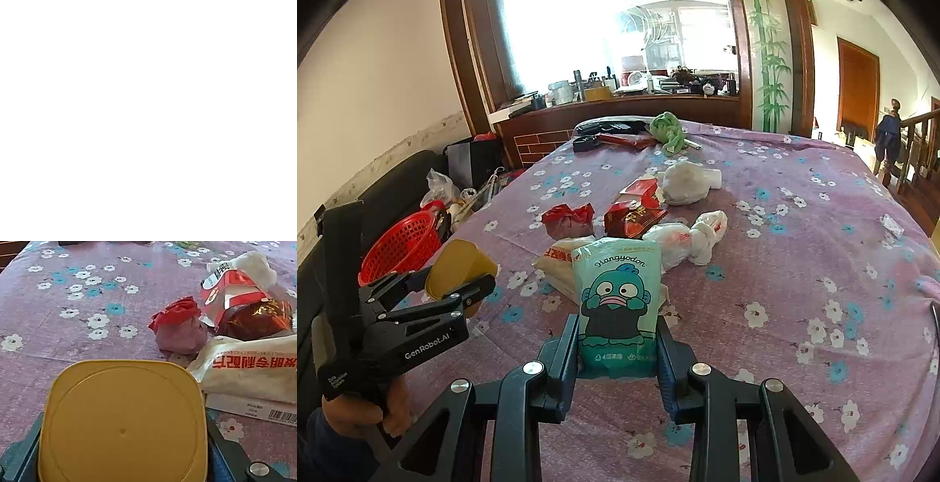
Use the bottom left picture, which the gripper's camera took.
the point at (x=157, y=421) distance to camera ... 9.4 cm
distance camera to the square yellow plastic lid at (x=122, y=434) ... 9.1 cm
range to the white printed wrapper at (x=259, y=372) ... 16.8 cm
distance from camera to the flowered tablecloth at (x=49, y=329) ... 25.0 cm
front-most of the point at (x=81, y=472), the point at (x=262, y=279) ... The point at (x=81, y=472)
